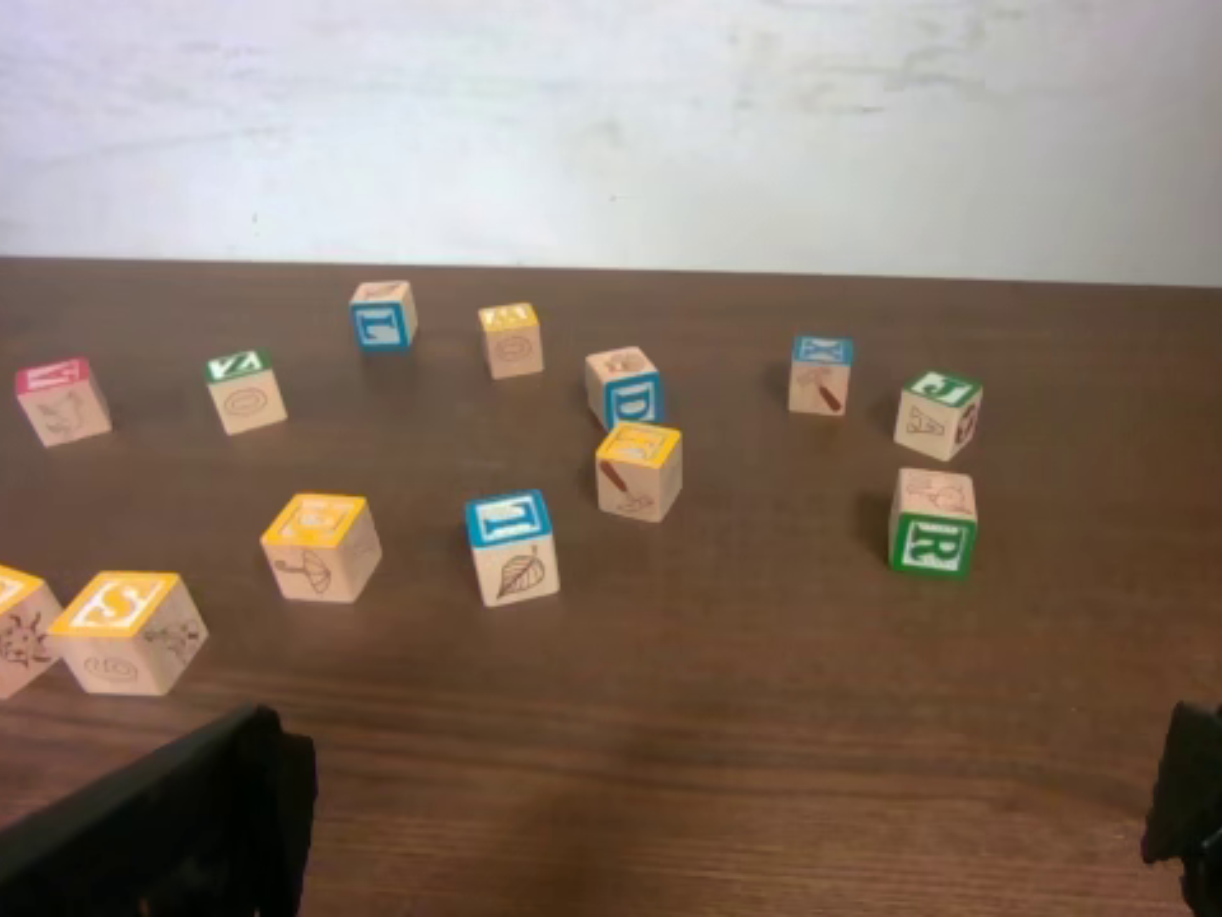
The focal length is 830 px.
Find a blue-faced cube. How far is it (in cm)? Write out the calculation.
Position in the image: (380, 304)
Endpoints: (383, 284), (383, 350)
Apparent size = 350 − 284 = 66 px
Real size ≈ 3.9 cm
Depth = focal length × real size ÷ apparent size = 830 × 3.9 ÷ 66 = 49.0 cm
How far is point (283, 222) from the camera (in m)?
0.604
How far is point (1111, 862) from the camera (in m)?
0.238
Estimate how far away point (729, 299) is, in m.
0.564
